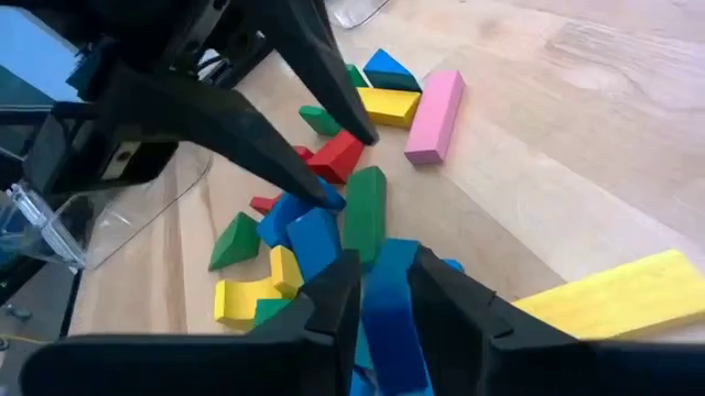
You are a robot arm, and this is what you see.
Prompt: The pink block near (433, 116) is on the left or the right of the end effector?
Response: right

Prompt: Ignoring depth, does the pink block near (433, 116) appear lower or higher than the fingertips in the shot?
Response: higher

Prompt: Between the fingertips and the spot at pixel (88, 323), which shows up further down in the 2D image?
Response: the spot at pixel (88, 323)

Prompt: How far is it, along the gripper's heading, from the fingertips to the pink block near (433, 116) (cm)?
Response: 15.7 cm

